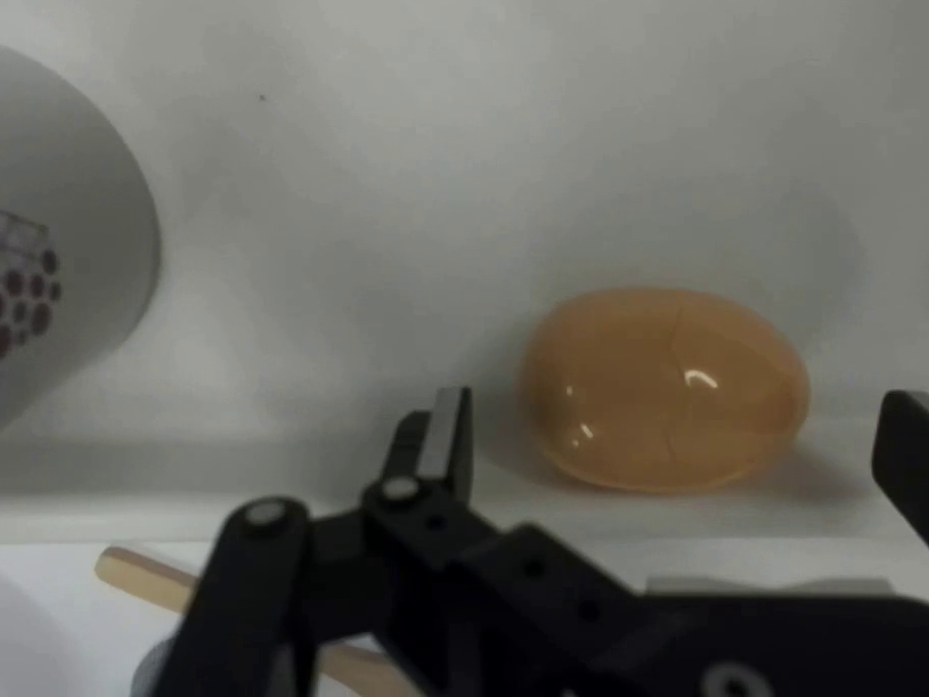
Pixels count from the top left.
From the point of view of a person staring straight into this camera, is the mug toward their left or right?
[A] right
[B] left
A

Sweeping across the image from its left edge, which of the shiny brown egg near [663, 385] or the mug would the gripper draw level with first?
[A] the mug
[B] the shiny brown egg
A

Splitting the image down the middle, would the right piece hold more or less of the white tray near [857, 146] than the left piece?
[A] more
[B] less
A

